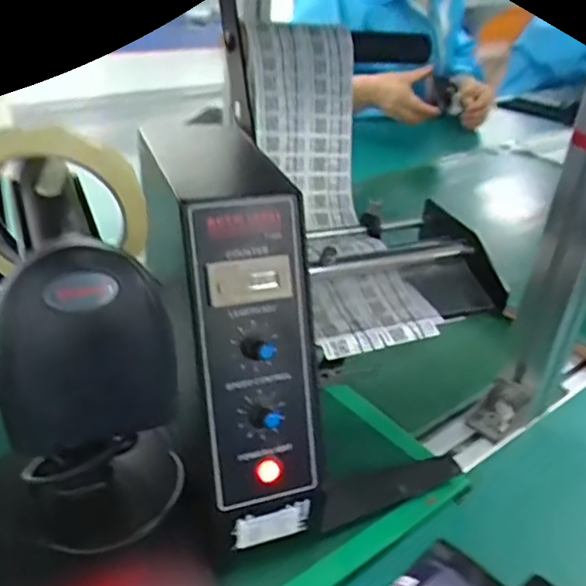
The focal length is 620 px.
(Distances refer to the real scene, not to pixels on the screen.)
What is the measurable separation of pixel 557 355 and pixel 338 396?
185mm

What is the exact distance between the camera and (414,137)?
1.238 m

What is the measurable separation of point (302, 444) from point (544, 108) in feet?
4.750

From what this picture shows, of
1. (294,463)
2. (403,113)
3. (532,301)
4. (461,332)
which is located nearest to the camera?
(294,463)

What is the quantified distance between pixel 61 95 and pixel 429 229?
1.018 m

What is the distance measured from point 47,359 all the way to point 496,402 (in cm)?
43.0

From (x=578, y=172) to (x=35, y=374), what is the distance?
378 mm

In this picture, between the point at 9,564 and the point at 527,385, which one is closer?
the point at 9,564

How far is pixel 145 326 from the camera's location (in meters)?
0.238

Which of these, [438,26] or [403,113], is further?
[438,26]

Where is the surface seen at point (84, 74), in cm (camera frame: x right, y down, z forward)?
(-43.3, -45.4, 129.3)

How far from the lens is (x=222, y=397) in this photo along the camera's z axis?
1.154 ft

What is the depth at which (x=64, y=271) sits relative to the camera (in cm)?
22.9

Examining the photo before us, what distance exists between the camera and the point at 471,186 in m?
1.458

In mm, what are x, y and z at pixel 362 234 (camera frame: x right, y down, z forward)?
(52, -43, 461)

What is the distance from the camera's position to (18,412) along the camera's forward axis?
233 millimetres

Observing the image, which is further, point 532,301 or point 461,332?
point 461,332

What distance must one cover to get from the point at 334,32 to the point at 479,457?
1.203ft

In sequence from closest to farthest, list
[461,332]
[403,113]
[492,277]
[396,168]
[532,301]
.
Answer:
[492,277]
[532,301]
[461,332]
[403,113]
[396,168]

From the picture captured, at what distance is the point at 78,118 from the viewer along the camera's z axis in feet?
4.170

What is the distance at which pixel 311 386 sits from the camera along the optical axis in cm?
37.1

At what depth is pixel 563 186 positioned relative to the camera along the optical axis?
0.457m

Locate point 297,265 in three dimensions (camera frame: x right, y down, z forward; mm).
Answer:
(2, -16, 360)
